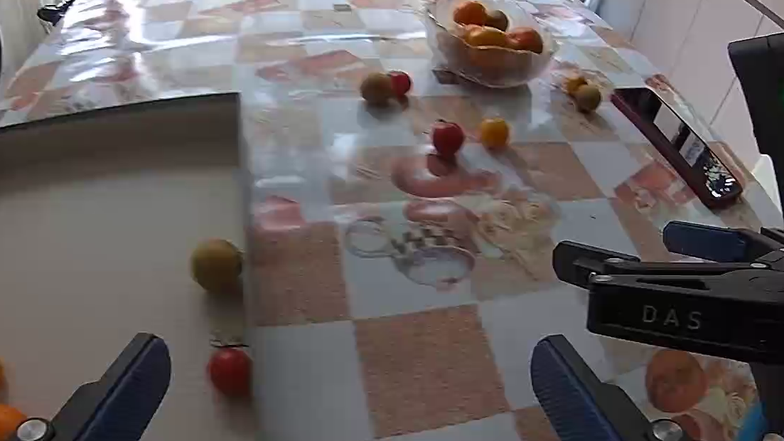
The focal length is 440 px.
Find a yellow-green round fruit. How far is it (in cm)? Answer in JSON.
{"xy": [216, 264], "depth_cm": 20.1}
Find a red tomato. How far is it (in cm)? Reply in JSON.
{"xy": [230, 370], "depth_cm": 17.0}
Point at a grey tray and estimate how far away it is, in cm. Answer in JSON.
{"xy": [76, 237], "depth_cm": 22.8}
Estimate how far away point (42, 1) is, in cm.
123.4
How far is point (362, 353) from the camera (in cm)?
20.1
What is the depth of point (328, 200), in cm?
26.6
